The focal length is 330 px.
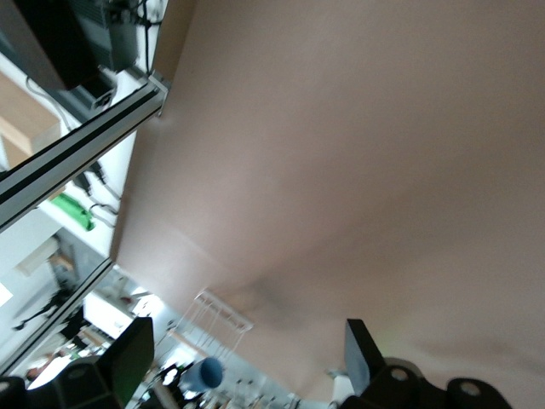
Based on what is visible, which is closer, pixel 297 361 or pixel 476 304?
pixel 476 304

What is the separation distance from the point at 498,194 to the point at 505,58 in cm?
18.0

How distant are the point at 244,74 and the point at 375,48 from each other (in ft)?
0.64

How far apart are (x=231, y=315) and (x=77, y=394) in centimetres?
120.9

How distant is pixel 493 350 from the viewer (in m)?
0.67

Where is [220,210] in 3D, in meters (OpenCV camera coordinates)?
(-0.127, 0.012, 0.781)

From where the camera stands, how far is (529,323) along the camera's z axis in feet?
1.86

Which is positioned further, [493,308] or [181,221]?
[181,221]

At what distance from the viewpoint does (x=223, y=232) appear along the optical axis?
0.84 metres

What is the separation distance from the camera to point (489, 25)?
12.55 inches

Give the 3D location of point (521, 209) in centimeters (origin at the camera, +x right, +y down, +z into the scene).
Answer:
(32.6, 0.4, 43.1)

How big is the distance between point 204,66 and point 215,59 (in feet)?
0.09

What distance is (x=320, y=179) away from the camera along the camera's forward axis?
1.845ft

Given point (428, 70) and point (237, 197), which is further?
point (237, 197)

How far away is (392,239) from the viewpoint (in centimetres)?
58.1

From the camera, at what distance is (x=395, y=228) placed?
56.1 cm

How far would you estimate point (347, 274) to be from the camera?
0.72m
